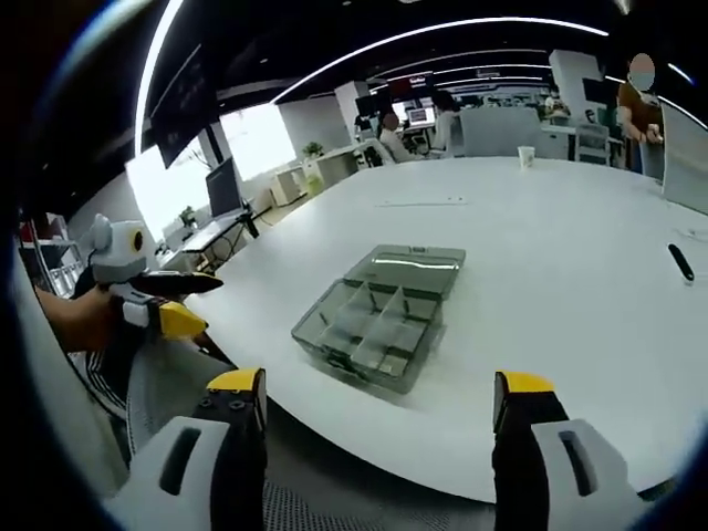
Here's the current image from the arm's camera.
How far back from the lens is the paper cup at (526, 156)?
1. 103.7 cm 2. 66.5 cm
2. 66.5 cm
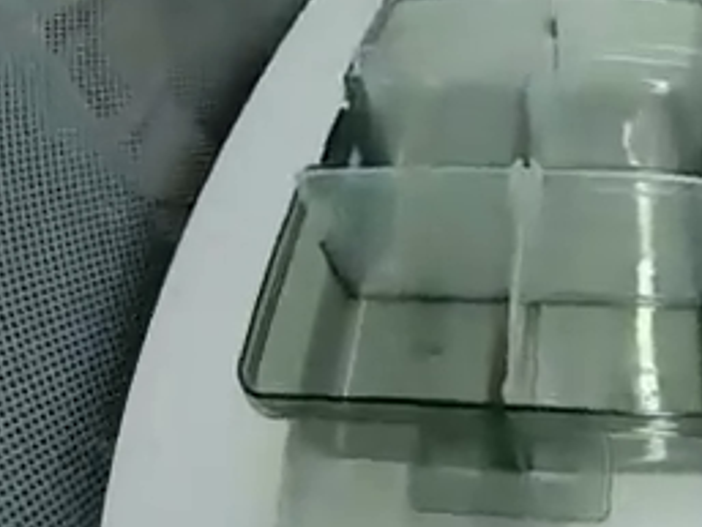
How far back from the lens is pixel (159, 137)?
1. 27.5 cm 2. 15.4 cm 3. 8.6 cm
1. 27.5 cm
